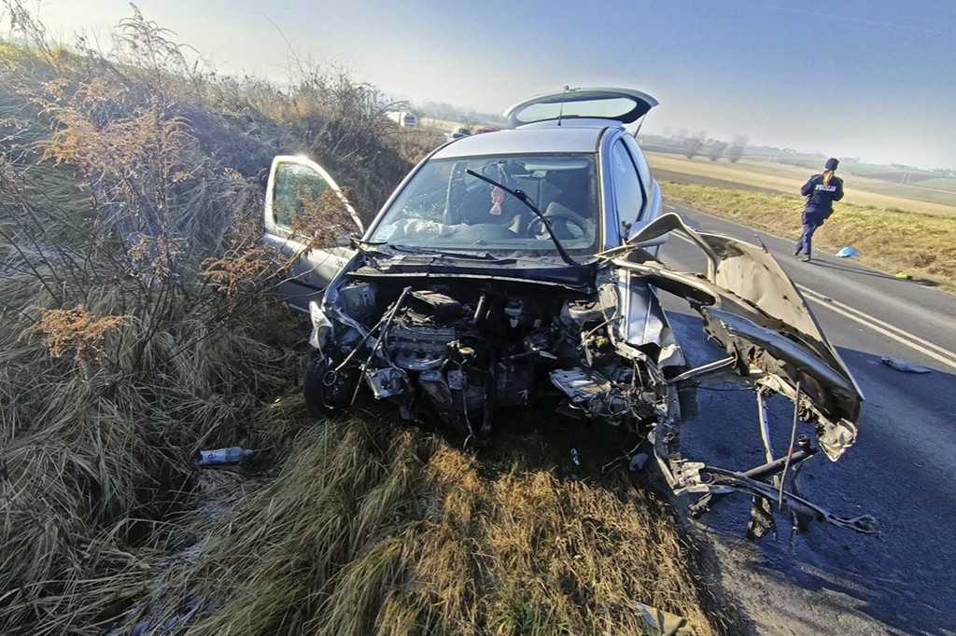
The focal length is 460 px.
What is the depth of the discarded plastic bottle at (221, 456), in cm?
288.7
